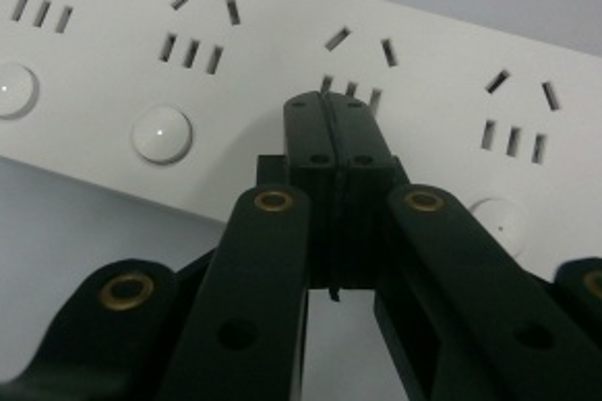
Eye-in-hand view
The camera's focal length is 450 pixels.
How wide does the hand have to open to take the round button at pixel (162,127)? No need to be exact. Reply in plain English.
The round button at pixel (162,127): about 15 millimetres.

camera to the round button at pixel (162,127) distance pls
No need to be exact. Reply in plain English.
The round button at pixel (162,127) sits about 113 millimetres away.

